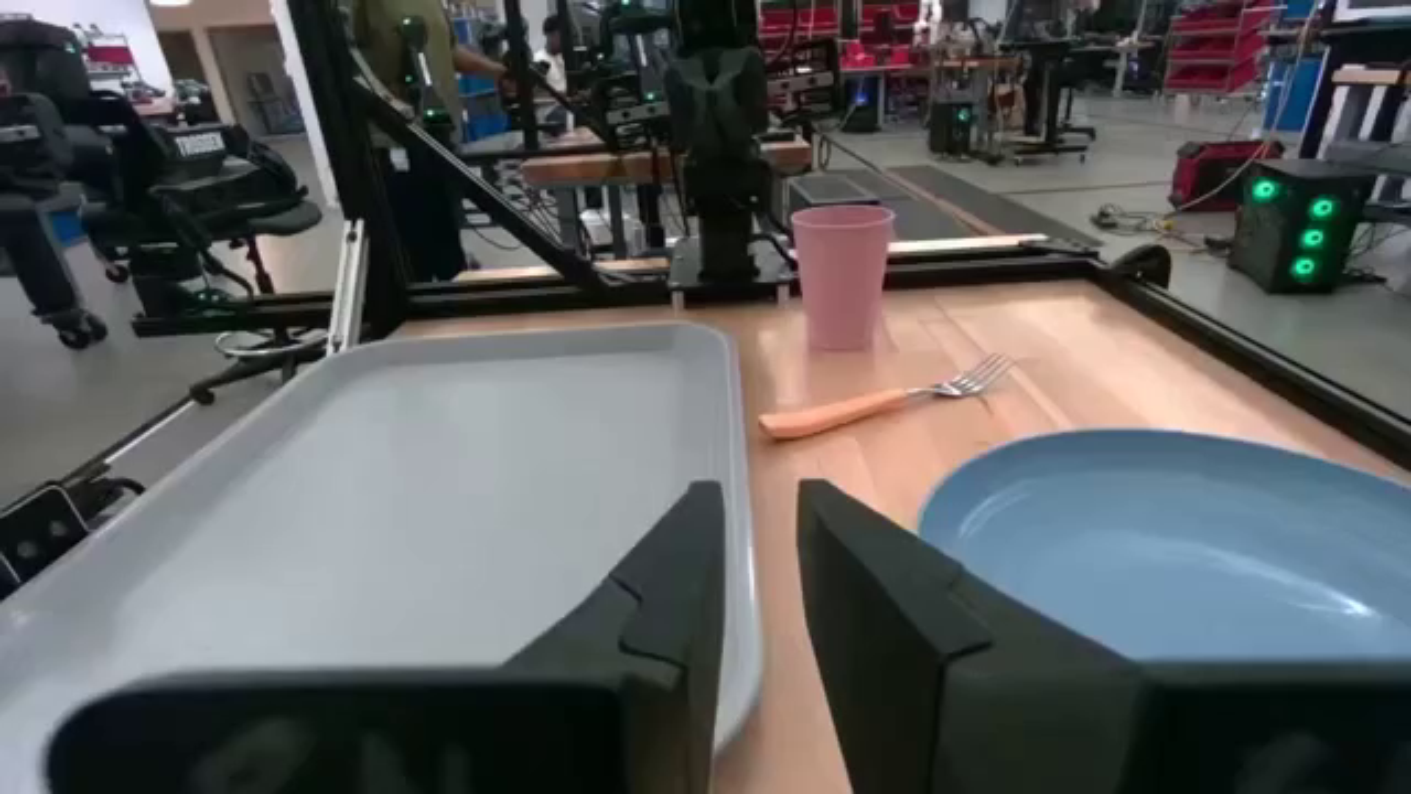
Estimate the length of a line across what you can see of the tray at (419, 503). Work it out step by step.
Actual size: about 34.5 cm
Edge pixels: (37, 579), (750, 531)
Apparent size = sqrt((750 - 37)^2 + (579 - 531)^2) = 715 px
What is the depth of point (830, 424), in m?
0.46
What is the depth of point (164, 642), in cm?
32.6
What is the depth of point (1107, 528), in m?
0.34
